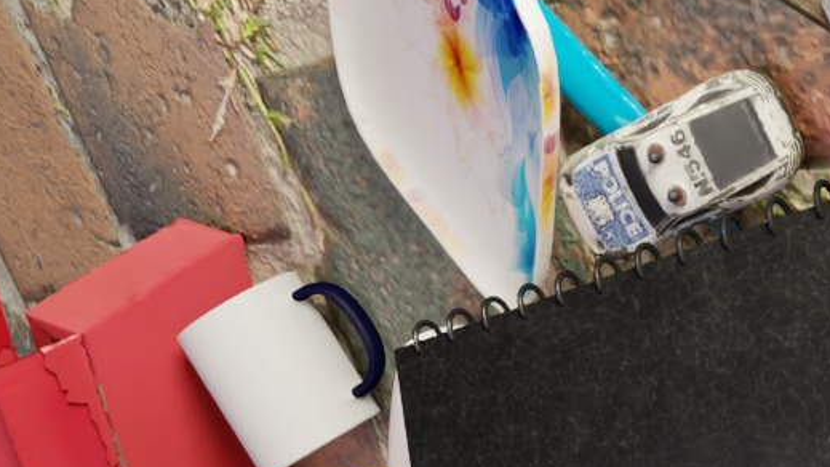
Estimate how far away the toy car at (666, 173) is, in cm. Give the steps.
Opposite edges: (571, 221), (788, 113)
True size ≈ 9.4 cm
Size in pixels = sqrt((788 - 571)^2 + (221 - 113)^2) = 242 px
Focal length ≈ 1470 px
Distance = focal length * true size / size in pixels = 1470 * 9.4 / 242 = 57.1 cm
